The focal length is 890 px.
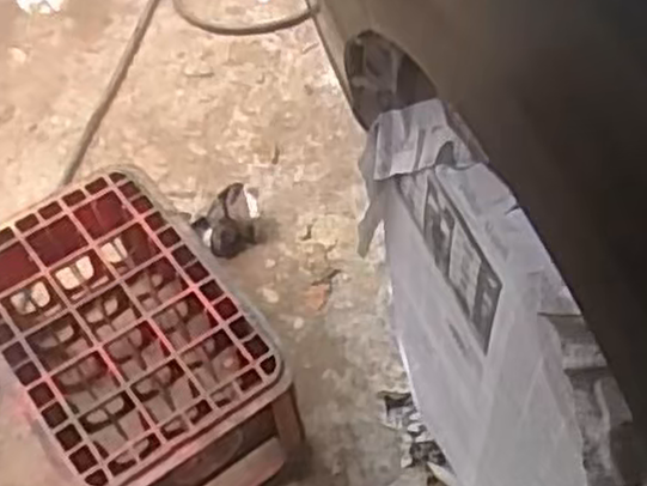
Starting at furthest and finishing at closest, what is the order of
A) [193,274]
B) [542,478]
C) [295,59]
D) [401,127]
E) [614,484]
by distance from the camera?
[295,59]
[193,274]
[401,127]
[542,478]
[614,484]

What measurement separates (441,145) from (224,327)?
36.3 cm

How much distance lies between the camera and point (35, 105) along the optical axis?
62.85 inches

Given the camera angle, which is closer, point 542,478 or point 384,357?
point 542,478

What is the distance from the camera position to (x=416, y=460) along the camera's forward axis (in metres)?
1.16

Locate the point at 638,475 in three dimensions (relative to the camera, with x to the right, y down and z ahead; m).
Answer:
(0.215, 0.159, 0.585)

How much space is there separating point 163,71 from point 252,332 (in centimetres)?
74.3

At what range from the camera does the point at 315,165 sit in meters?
1.46

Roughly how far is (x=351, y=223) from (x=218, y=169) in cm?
26.5

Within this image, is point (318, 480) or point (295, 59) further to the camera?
point (295, 59)

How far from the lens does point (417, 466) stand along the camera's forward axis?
45.67 inches

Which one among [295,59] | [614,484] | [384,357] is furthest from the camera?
[295,59]

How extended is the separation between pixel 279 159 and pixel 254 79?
177 millimetres

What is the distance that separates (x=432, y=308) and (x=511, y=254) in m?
0.25

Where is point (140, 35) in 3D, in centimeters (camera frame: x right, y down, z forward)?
(-32.5, -37.1, 165.1)

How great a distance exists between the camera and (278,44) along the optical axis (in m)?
1.60

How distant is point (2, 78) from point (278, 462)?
0.89 metres

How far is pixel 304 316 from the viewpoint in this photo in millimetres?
1303

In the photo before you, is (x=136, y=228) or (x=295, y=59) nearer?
(x=136, y=228)

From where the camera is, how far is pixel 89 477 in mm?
944

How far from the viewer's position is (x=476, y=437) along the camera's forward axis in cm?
102.7

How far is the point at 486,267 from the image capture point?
738mm

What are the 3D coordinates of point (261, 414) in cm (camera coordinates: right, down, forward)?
(-6.8, 18.9, 98.0)
